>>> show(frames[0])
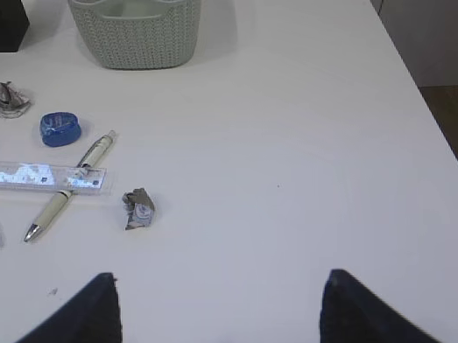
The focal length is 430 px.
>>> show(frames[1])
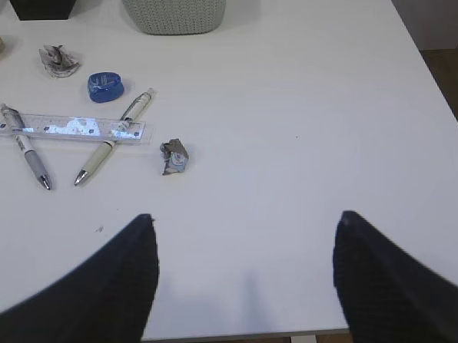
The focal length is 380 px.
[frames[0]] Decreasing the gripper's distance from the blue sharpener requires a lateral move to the left.
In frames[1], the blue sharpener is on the left.
